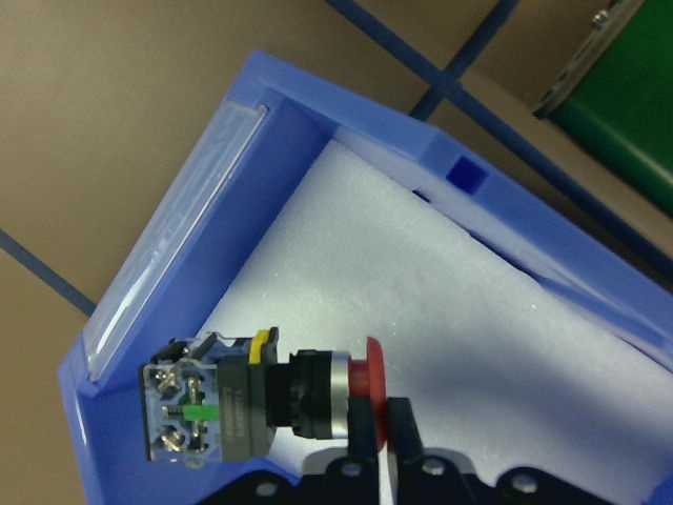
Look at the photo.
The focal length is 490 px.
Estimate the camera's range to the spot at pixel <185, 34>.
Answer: approx. 28cm
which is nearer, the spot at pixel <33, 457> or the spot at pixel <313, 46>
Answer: the spot at pixel <313, 46>
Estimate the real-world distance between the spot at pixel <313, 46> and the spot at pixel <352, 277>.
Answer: approx. 13cm
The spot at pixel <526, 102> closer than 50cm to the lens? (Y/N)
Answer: Y
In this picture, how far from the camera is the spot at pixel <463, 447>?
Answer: approx. 26cm
